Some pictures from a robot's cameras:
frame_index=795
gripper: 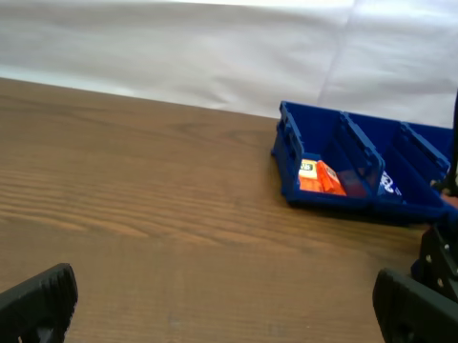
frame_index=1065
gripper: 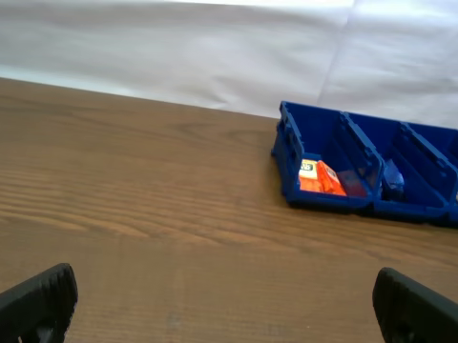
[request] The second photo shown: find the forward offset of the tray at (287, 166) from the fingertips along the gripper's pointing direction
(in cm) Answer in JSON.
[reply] {"answer_cm": 29.4}
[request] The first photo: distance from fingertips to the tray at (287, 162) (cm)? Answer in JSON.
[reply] {"answer_cm": 32.2}
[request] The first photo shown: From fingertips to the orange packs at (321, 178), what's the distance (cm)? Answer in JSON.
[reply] {"answer_cm": 33.1}
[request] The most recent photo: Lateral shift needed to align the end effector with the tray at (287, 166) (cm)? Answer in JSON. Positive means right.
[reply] {"right_cm": 7.0}
